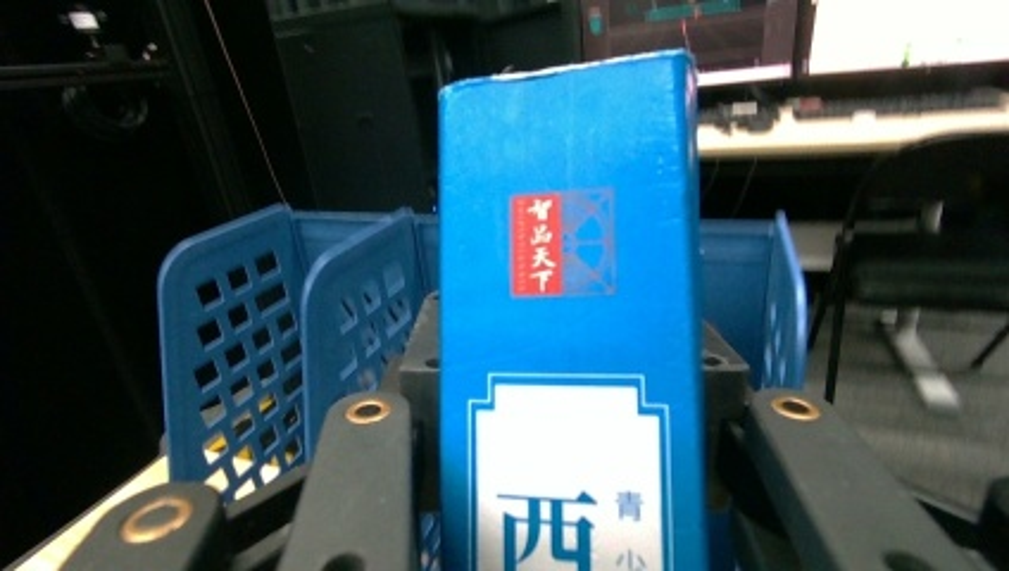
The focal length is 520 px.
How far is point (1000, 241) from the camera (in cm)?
128.9
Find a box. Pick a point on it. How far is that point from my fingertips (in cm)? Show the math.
Where the fingertips would meet: pixel (544, 315), depth ≈ 11.2 cm
Box: pixel (572, 410), depth ≈ 6.9 cm
Ahead = object depth - fingertip depth = 6.9 - 11.2 = -4.3 cm
Right of the fingertips ≈ 0.0 cm
Down from the fingertips ≈ 1.0 cm
Distance = √(ahead² + right² + down²) = √((-4.3)² + 0.0² + 1.0²) = 4.4 cm
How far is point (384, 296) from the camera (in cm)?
24.2
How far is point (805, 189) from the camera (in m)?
1.720
